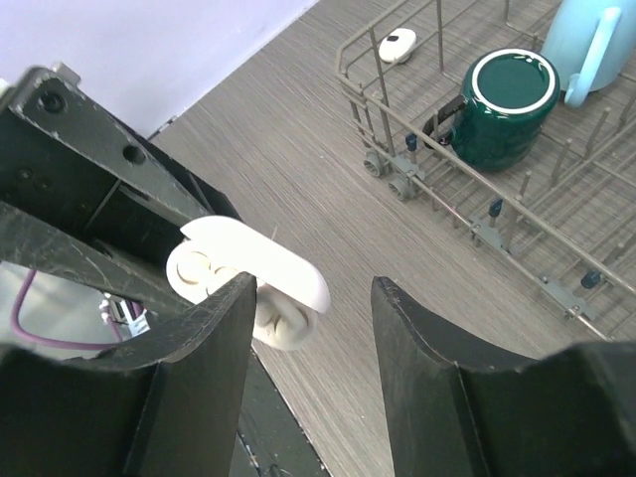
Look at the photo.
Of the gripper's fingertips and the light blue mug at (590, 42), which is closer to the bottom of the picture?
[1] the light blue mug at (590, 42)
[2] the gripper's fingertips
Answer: [2] the gripper's fingertips
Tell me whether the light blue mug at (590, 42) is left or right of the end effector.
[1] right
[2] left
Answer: [1] right
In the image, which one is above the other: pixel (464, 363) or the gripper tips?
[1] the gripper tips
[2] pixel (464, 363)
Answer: [1] the gripper tips
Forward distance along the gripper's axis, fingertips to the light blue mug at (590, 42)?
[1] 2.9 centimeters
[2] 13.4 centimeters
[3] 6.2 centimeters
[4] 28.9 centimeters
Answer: [4] 28.9 centimeters
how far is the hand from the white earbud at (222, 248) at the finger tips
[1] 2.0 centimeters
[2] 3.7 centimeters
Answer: [2] 3.7 centimeters
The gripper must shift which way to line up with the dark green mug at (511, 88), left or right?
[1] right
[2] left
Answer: [1] right
